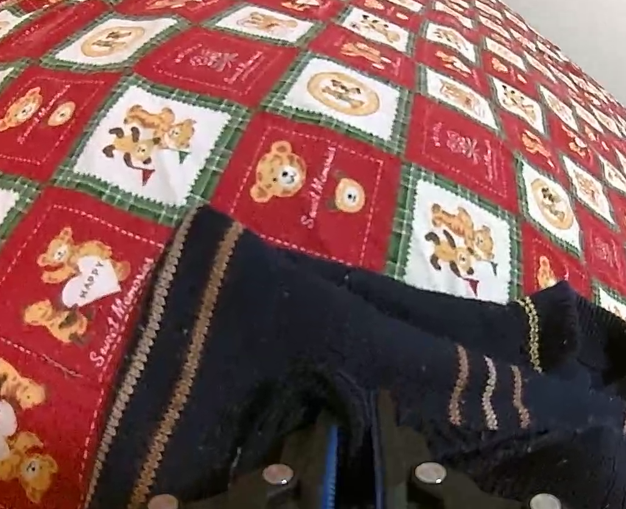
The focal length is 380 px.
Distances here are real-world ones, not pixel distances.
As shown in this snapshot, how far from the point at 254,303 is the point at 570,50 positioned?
212.2 cm

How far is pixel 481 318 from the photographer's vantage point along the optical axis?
171mm

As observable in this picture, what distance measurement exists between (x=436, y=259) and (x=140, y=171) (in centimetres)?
16.8

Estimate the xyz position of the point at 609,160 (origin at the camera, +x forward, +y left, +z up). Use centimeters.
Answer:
(43.4, -45.3, 16.9)

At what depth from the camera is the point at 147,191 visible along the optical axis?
177mm

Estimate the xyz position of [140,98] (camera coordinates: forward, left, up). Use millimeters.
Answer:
(204, 110, 101)

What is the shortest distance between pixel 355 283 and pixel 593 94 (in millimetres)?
940

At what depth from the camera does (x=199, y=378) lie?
4.53 inches

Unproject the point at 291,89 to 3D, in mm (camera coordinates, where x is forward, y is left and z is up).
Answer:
(238, 17, 113)

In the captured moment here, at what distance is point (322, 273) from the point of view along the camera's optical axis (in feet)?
0.499

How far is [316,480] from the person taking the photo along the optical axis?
6.7cm

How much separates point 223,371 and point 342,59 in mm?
265

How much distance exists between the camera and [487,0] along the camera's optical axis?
77.7 cm

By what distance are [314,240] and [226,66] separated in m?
0.154

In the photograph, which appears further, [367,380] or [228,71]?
[228,71]

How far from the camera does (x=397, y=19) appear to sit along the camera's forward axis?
0.407m

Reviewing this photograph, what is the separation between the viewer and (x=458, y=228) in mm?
214

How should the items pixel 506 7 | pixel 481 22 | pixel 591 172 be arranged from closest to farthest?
pixel 591 172, pixel 481 22, pixel 506 7

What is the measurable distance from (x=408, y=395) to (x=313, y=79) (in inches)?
8.74

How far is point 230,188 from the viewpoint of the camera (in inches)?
7.43

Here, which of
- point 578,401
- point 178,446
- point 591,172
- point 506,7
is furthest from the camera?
point 506,7

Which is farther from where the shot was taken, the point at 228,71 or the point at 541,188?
the point at 541,188
